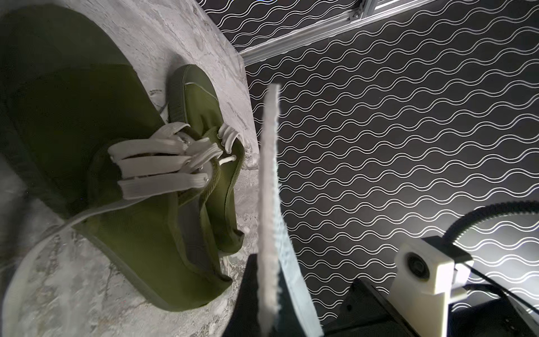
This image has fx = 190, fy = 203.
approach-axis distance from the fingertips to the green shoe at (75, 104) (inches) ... 2.5
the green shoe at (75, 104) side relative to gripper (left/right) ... left
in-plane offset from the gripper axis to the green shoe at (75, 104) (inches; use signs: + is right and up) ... -4.9, 2.5
